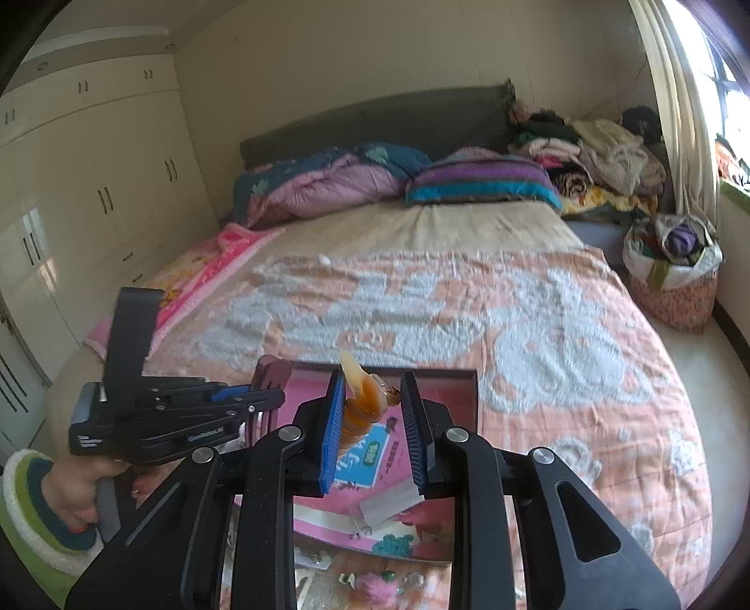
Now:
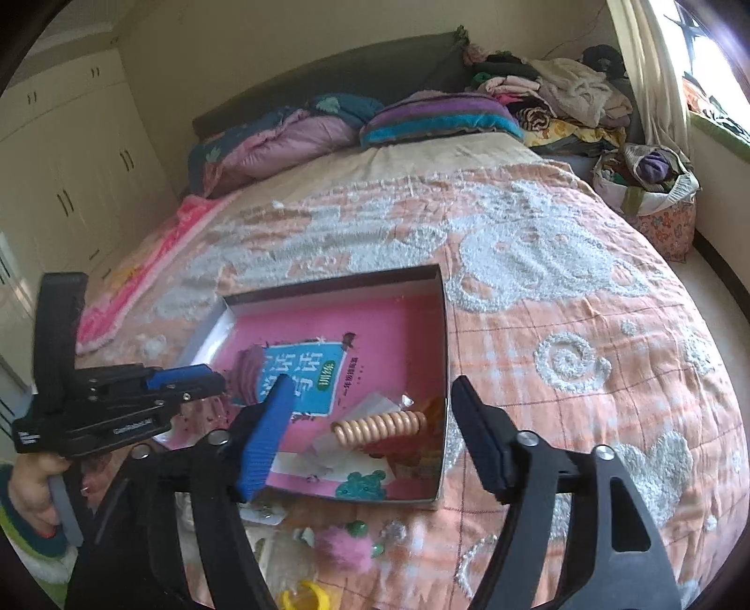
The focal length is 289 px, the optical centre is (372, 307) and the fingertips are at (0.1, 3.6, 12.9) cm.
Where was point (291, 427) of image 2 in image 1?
[338, 492]
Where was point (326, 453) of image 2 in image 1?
[367, 516]
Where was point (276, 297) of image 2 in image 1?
[326, 370]
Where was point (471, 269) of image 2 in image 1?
[502, 368]
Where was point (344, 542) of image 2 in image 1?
[379, 585]
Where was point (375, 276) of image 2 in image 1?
[421, 371]
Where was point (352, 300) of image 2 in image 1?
[397, 386]
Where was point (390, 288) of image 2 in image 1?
[432, 382]
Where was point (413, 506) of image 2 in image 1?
[431, 563]
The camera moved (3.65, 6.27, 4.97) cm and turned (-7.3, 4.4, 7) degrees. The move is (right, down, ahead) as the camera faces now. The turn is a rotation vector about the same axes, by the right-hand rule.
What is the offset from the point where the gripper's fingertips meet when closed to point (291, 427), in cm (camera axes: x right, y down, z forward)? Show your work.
Match in image 1: (338, 492)
Lens distortion: too large to triangulate
Estimated depth ~ 23.2 cm
Right of the camera ~ -7.1 cm
Down from the camera ~ 10.6 cm
Offset = (right, down, depth) - fingertips = (-7.1, 10.6, 23.2) - (0.1, 3.6, 12.9) = (-7.2, 7.0, 10.3) cm
Is that point where the fingertips would close? no
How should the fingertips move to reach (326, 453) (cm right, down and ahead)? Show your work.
Match in image 1: (367, 516)
Lens distortion: too large to triangulate
Estimated depth ~ 19.7 cm
Right of the camera ~ -3.5 cm
Down from the camera ~ 11.0 cm
Offset = (right, down, depth) - fingertips = (-3.5, 11.0, 19.7) - (0.1, 3.6, 12.9) = (-3.6, 7.4, 6.8) cm
Is that point where the fingertips would close? no
